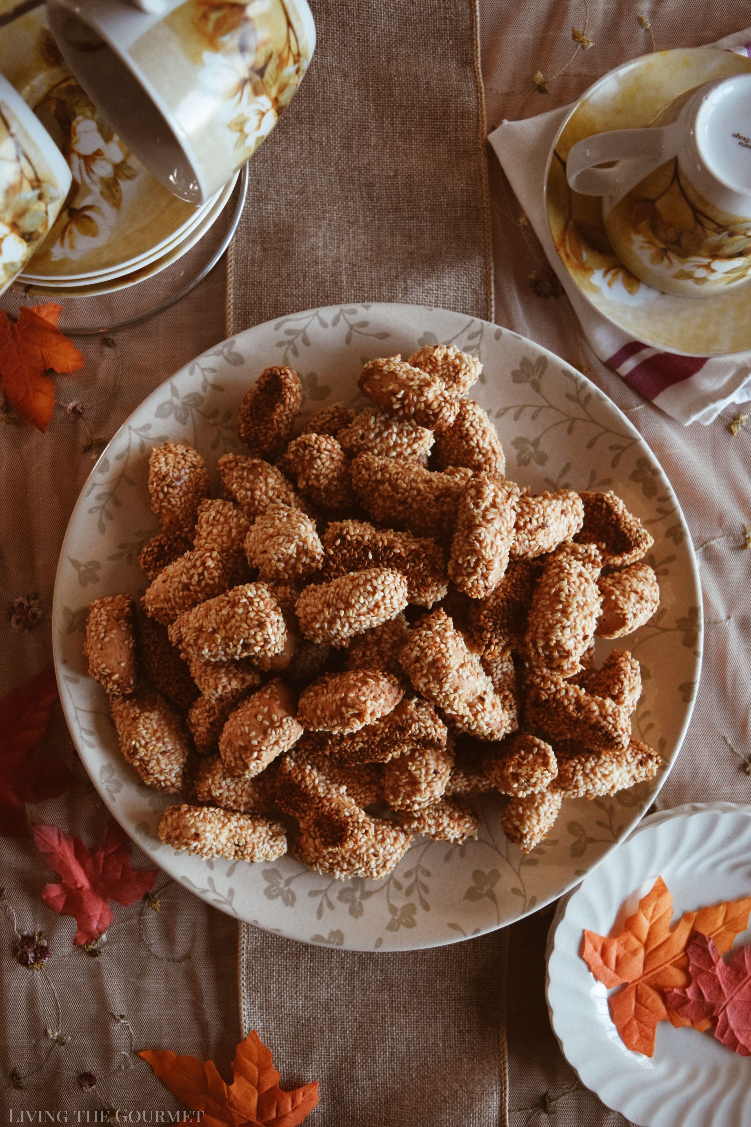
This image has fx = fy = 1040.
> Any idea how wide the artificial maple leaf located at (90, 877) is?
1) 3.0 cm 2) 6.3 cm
2) 6.3 cm
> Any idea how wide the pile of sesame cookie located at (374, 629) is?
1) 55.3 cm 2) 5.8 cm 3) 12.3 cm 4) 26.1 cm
4) 26.1 cm
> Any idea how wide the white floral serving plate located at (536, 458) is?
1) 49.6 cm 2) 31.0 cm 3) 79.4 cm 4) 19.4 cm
2) 31.0 cm
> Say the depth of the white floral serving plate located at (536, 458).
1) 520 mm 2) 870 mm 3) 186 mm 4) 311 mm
1) 520 mm
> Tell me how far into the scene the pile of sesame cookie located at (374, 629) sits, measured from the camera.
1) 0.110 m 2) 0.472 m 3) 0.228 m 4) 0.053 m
2) 0.472 m
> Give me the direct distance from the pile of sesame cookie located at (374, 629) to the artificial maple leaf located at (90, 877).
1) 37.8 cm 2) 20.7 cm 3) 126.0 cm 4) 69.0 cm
2) 20.7 cm
